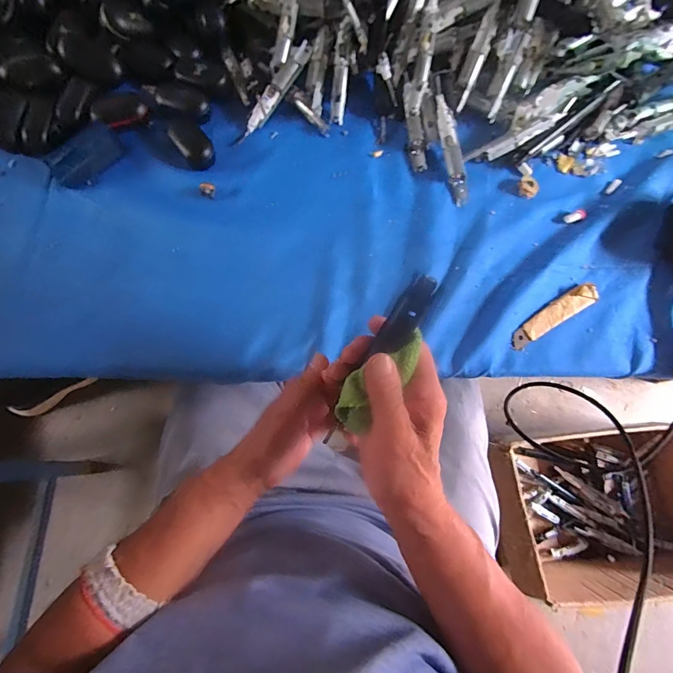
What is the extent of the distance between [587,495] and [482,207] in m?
0.803

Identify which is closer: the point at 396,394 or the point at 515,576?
the point at 396,394

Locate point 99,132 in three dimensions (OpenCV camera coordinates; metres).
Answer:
(-0.268, -0.230, 0.432)

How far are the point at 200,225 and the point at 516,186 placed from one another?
35.9 centimetres

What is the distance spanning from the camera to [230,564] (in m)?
0.329

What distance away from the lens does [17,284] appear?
1.452 ft

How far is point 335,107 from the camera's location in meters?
0.456

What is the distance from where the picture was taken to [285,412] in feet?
0.991

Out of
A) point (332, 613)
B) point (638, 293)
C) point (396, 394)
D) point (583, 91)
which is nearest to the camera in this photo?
point (396, 394)

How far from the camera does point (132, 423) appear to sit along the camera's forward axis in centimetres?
100.7

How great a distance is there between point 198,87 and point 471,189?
0.346 m

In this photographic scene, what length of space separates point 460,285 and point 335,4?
372 millimetres

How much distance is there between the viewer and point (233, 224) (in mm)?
425

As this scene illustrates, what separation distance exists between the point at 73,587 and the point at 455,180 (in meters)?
0.525

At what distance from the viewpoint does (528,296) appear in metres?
0.400

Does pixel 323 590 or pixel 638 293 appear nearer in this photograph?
pixel 323 590

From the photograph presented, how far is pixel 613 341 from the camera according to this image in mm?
393

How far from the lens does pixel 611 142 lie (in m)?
0.444

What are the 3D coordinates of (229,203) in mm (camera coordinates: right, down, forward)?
(-121, -152, 433)

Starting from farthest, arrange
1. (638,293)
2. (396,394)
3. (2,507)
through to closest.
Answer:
(2,507) > (638,293) > (396,394)

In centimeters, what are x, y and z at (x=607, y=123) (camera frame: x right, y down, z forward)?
(31.2, -24.5, 43.9)

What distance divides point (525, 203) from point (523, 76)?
0.491 feet

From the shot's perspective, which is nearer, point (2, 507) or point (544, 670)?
point (544, 670)
